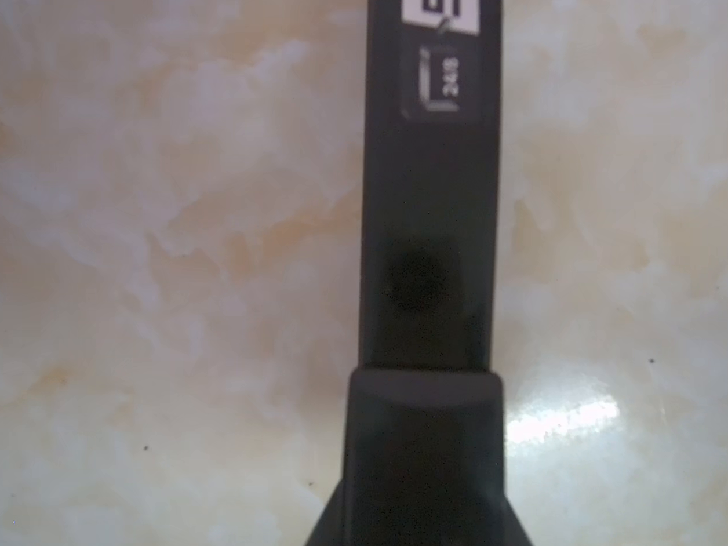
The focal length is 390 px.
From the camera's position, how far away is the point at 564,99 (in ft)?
0.322

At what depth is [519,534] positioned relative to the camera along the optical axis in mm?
69

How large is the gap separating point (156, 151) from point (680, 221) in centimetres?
15.1

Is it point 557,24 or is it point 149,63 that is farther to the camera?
point 149,63

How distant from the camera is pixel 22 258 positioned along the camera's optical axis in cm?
14.1

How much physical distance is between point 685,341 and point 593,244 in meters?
0.038

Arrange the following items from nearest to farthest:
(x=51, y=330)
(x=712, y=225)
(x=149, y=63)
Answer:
(x=712, y=225), (x=149, y=63), (x=51, y=330)

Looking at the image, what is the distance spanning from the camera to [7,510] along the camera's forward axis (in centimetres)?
16.0

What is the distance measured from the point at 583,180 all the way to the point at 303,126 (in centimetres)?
8.0

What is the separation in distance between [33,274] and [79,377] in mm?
34

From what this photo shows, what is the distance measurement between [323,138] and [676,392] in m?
0.125

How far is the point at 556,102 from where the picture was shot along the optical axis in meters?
0.099

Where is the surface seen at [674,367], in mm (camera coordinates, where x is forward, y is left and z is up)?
(102, -91, -26)

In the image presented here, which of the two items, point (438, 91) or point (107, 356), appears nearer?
point (438, 91)

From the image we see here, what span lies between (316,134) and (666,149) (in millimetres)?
96

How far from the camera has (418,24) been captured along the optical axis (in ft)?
0.217

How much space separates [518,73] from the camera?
100mm

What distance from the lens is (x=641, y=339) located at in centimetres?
10.3

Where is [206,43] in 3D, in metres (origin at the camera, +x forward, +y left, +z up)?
(0.117, 0.043, 0.060)

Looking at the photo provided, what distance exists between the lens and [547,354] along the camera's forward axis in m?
0.110

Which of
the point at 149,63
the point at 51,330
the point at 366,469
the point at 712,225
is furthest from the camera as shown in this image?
the point at 51,330

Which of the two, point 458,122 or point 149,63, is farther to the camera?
point 149,63

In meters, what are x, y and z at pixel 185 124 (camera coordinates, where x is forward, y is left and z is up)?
(0.122, 0.050, 0.040)
